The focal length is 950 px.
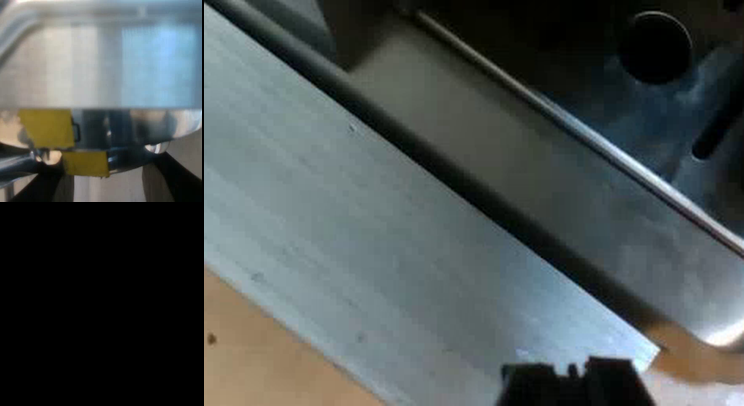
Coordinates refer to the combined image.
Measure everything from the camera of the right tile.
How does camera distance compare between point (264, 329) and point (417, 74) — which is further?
point (264, 329)

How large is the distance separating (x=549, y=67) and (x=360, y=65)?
46 mm

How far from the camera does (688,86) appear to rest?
0.234m

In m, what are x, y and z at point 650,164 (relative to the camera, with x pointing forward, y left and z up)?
(0.230, -0.043, 0.009)

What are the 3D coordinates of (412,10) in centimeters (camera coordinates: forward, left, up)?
(23.4, 1.5, 4.7)

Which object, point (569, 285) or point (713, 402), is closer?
point (569, 285)

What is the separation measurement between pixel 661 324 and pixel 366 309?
0.233 ft

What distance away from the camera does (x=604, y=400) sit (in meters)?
0.101

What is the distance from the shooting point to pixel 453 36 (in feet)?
0.771

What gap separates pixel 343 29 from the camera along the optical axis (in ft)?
0.727

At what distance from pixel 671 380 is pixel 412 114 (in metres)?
0.111

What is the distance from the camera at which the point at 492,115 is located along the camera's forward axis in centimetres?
23.4

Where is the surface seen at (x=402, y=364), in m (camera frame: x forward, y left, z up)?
(0.224, 0.016, -0.038)

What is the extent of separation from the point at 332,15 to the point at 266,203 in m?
0.049

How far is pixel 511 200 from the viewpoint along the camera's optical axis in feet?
0.762

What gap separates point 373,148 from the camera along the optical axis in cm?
23.5

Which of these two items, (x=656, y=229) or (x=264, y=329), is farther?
(x=264, y=329)

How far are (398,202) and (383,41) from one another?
4.0 centimetres

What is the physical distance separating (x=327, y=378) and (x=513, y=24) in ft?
0.372

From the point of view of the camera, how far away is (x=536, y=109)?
0.765ft

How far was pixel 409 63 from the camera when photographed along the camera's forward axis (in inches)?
9.30
